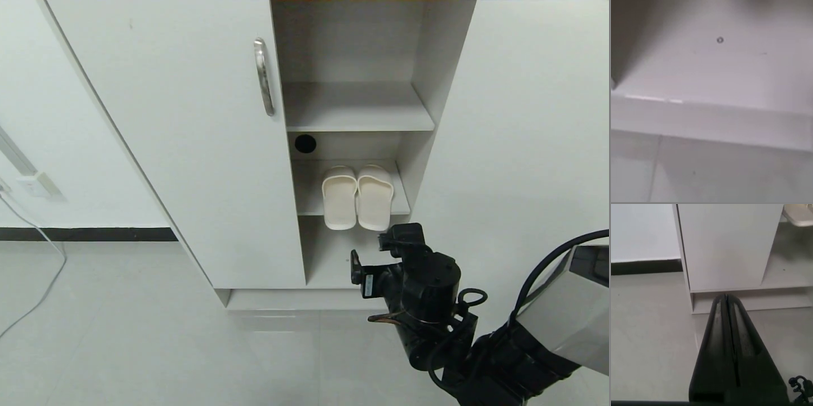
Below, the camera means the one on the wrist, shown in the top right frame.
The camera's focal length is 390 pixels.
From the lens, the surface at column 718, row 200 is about 46 centimetres away.
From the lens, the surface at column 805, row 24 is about 42 centimetres away.
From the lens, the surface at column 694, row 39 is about 42 centimetres away.
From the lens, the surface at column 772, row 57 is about 41 centimetres away.
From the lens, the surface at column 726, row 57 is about 41 centimetres away.
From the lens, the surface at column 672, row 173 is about 48 centimetres away.
